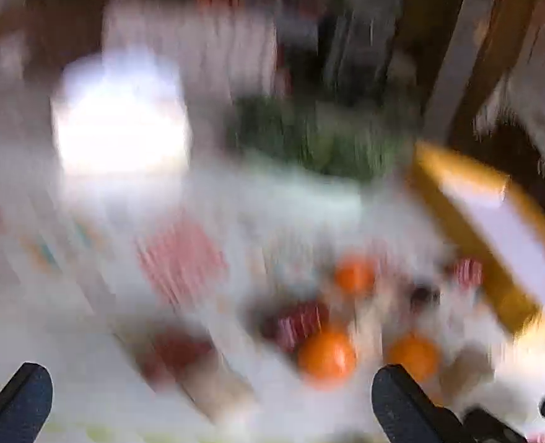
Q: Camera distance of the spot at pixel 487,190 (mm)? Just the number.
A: 558
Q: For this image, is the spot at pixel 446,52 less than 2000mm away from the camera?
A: no
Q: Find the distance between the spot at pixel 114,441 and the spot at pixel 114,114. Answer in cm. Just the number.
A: 29.0
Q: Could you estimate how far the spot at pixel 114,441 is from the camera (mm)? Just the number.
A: 153
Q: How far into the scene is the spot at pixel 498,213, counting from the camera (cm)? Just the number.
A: 53.3
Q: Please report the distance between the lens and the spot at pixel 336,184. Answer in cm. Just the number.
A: 38.2
